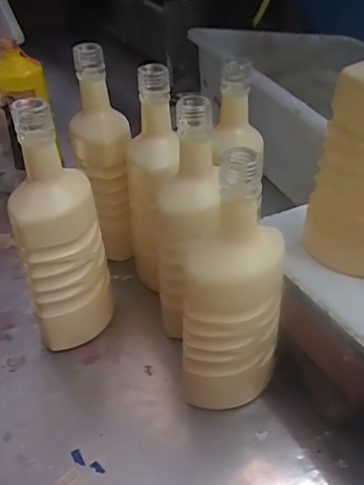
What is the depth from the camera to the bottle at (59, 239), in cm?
47.1
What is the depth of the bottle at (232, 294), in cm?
43.1
